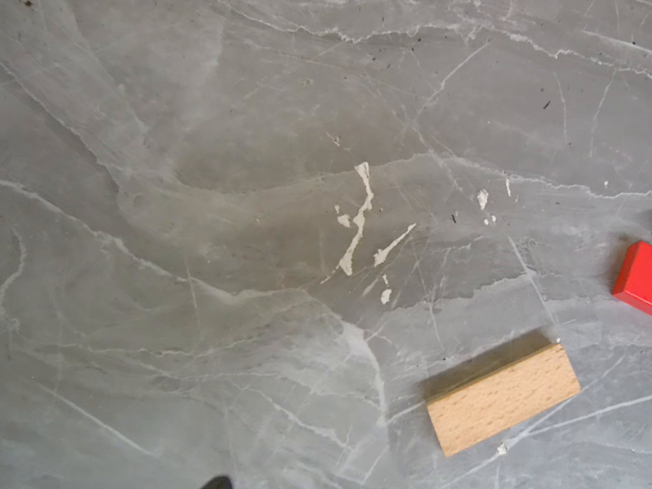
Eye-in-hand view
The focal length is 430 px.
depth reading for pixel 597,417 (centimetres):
19
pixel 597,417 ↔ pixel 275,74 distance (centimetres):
25
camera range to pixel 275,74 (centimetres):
27
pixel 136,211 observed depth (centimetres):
26
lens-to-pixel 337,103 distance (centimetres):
26
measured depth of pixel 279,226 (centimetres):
25
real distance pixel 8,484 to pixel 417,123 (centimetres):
26
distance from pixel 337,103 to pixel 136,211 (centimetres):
12
